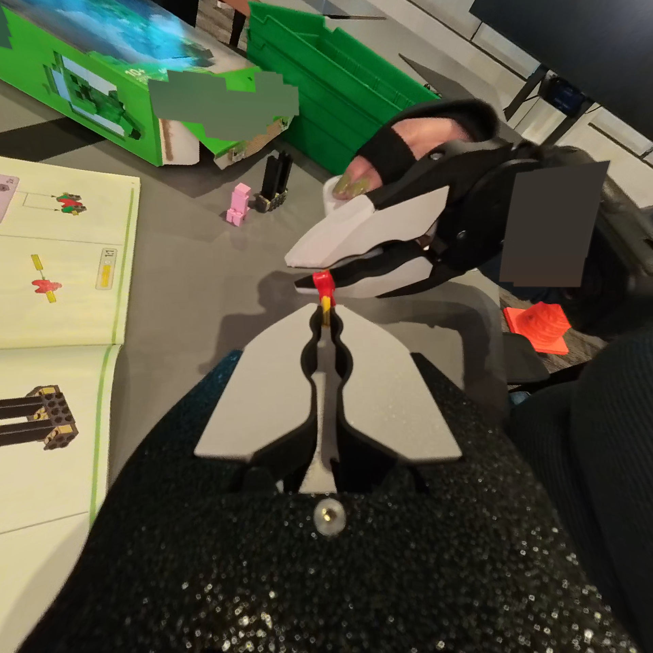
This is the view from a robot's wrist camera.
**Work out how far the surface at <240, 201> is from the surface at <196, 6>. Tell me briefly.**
Around 1307 mm, point to point.

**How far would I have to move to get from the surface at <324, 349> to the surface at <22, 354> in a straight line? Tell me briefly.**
Approximately 215 mm.

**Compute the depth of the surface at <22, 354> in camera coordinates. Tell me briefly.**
It's about 172 mm away.

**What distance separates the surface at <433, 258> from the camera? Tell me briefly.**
Somewhere near 183 mm.

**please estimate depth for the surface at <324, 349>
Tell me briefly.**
274 mm, roughly.

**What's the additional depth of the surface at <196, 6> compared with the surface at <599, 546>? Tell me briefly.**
Just about 812 mm.

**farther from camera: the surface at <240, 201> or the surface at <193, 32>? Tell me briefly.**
The surface at <193, 32> is the more distant one.

